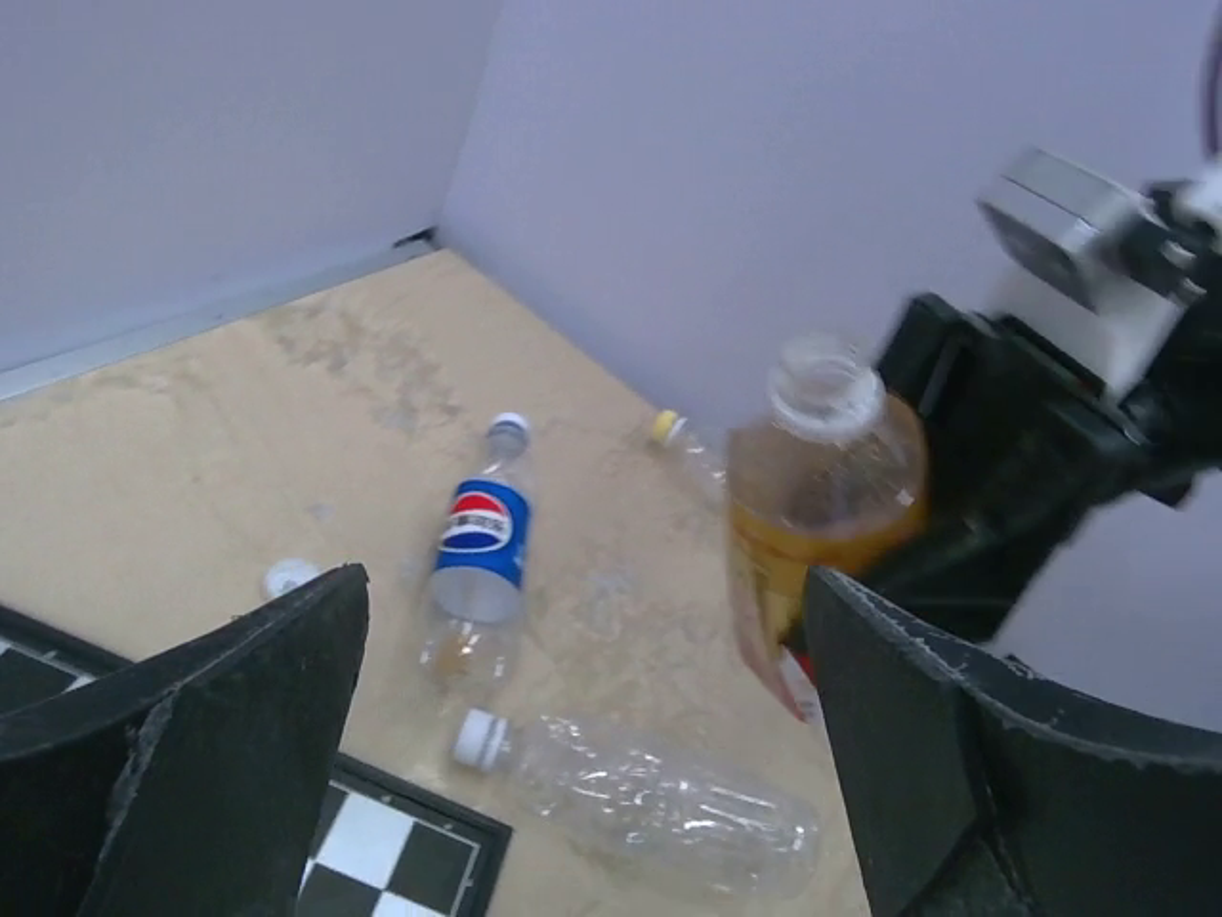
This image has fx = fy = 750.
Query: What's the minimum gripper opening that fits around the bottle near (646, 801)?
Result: 78 millimetres
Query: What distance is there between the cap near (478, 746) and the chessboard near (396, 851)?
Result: 67 millimetres
